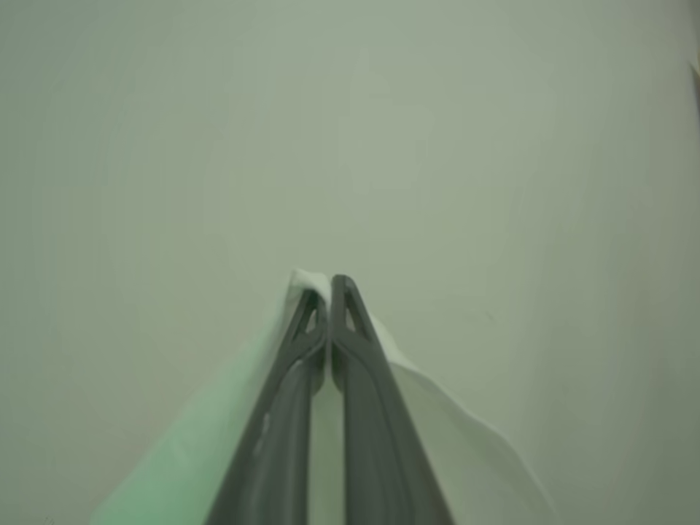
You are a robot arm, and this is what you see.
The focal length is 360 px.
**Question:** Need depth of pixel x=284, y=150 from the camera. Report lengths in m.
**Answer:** 0.454 metres

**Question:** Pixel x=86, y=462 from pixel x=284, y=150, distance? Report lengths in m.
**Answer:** 0.394 metres

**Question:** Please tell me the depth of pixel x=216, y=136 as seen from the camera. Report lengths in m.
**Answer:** 0.416 metres

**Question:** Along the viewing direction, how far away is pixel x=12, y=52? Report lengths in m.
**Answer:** 0.321 metres

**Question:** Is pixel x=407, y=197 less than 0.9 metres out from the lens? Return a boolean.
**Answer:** True

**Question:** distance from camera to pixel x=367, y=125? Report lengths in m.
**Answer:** 0.517 metres

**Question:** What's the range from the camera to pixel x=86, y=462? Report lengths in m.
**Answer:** 0.282 metres

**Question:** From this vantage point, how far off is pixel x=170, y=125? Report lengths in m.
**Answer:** 0.393 metres

